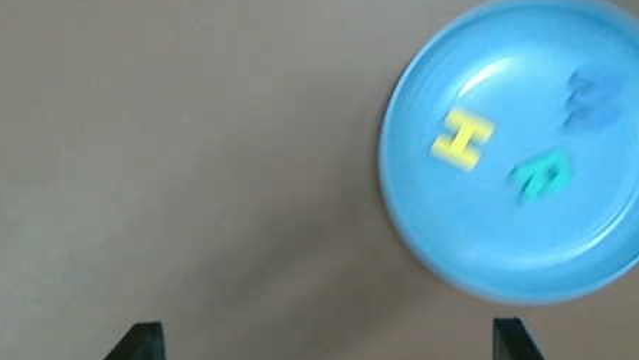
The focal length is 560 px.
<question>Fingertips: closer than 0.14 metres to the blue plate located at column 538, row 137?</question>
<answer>No.</answer>
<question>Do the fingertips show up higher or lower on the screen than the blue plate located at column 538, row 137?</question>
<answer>Lower.</answer>
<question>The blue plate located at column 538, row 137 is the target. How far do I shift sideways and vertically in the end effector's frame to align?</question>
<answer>Right 0.128 metres; up 0.027 metres.</answer>
